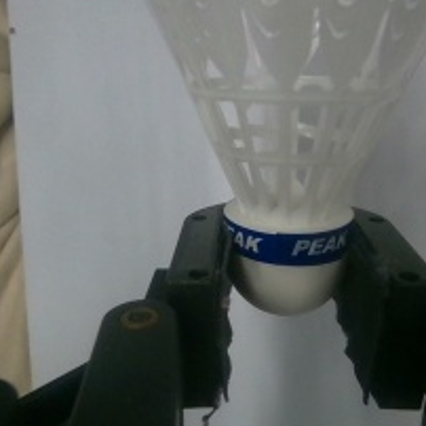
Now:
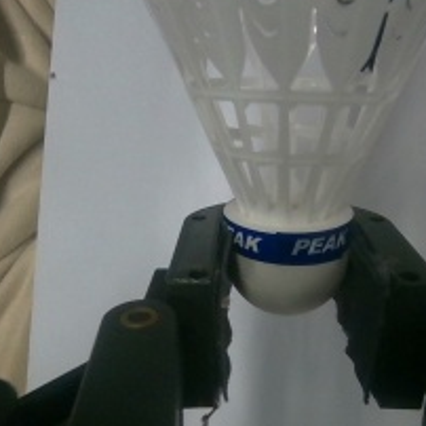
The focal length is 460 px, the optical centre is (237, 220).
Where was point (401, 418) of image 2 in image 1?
hidden
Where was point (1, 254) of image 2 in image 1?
out of view
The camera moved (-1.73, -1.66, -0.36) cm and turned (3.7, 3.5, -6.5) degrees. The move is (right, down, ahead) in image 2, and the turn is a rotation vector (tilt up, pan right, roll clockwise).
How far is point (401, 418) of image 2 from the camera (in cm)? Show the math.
Same point in image 1: hidden, so can't triangulate
Depth by eye: about 18.5 cm
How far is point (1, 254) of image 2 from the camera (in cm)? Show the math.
Same point in image 1: out of view, so can't triangulate
Depth by eye: about 23.1 cm
